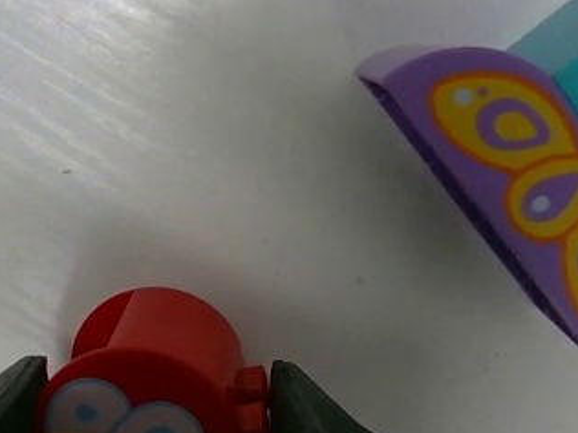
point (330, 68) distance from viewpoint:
14.3 cm
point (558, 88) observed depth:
11.5 cm
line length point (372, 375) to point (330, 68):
6.6 cm
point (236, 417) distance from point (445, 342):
5.6 cm
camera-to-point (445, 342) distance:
15.8 cm
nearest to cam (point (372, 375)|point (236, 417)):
point (236, 417)
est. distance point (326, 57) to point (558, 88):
4.4 cm
